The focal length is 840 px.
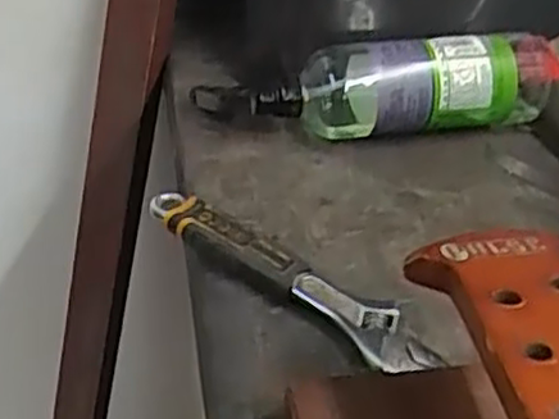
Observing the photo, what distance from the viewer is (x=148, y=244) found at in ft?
2.54

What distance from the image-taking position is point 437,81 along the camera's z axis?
58.5 cm

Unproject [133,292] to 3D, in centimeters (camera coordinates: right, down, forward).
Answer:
(-13.8, 7.9, 79.7)

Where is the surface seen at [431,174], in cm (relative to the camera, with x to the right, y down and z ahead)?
(10.3, -2.4, 58.6)

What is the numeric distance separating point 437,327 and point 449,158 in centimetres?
16.5

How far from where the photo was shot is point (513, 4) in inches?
39.84

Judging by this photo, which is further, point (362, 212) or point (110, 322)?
point (110, 322)

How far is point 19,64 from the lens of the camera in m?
0.71

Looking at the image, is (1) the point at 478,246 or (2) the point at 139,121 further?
(2) the point at 139,121

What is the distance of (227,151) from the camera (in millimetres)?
587

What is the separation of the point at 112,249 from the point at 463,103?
356 millimetres

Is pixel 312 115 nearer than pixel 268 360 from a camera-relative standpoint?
No

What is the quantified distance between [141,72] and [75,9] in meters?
0.07

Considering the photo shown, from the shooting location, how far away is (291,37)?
2.268 ft

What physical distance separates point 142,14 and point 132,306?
0.965ft

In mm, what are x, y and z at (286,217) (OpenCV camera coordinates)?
(4, 5, 538)

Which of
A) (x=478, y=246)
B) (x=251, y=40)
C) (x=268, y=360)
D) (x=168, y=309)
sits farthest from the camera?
(x=168, y=309)

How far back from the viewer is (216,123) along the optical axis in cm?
60.6

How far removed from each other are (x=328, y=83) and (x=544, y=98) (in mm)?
159

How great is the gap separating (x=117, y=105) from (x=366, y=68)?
0.768 feet

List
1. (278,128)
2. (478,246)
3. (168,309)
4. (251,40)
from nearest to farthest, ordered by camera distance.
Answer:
1. (478,246)
2. (278,128)
3. (251,40)
4. (168,309)

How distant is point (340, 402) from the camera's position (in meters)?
0.39

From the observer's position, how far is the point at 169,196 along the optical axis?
0.52m
